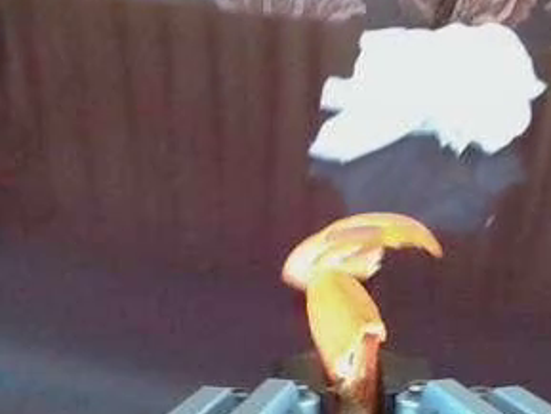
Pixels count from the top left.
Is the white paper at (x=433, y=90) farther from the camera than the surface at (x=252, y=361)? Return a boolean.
True
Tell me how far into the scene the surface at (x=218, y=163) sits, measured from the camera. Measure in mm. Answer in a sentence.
I'd estimate 352 mm.
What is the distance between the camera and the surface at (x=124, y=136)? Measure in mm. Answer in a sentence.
It's about 374 mm away.
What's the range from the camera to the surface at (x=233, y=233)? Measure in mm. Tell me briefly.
306 mm from the camera.
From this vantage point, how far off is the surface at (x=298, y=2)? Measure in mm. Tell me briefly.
Roughly 1458 mm from the viewpoint.
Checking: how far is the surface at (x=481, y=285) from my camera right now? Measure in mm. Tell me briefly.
Looks like 280 mm.
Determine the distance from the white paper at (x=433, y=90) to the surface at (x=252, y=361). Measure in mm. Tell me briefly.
roughly 169 mm
